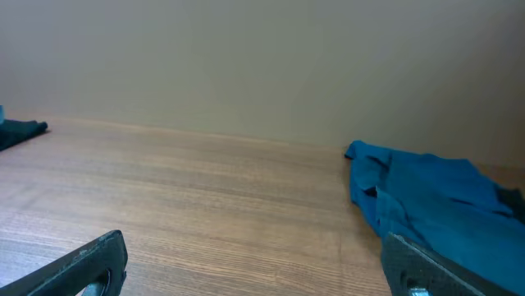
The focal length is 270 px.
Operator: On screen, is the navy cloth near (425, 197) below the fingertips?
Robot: No.
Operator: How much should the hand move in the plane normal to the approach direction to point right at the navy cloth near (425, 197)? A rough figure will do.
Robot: Go 25 centimeters right and 16 centimeters down.
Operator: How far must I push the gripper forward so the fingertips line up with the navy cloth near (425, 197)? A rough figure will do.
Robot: It's 26 centimeters.
